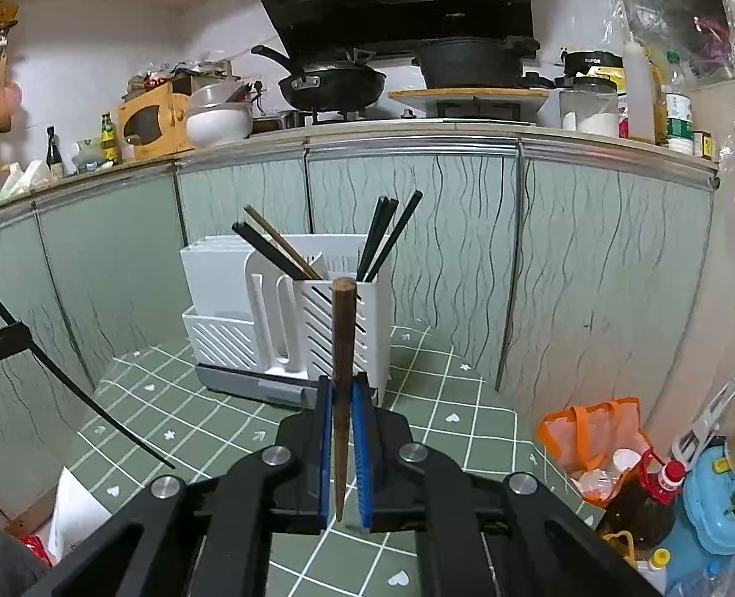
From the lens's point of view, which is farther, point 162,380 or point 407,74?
point 407,74

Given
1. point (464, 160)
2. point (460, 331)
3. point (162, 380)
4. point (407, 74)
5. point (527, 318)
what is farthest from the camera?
point (407, 74)

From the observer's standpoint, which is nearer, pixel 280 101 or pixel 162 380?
pixel 162 380

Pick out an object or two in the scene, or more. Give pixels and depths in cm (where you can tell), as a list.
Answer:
- orange bag (595, 428): 56.0 cm
- blue container (724, 502)
- brown wooden chopstick (342, 349): 10.6 cm

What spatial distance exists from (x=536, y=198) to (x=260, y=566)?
2.190ft

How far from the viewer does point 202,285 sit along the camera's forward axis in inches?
15.32

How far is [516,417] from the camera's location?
1.201ft

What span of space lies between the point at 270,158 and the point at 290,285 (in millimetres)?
540

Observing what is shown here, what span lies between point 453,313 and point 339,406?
0.660 m

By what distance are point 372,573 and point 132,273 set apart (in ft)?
2.991

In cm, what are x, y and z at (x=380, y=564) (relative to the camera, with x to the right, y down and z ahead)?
(1.5, 21.0, 22.3)

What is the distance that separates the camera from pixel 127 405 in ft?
1.250

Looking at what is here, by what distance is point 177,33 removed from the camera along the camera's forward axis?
1.216 m

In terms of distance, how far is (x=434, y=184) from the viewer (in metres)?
0.658

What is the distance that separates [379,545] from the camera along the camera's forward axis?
9.41 inches

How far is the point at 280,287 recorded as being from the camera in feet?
1.121

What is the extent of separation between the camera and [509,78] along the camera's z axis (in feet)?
2.332

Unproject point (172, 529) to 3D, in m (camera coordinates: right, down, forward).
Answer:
(-0.037, 0.046, 0.051)
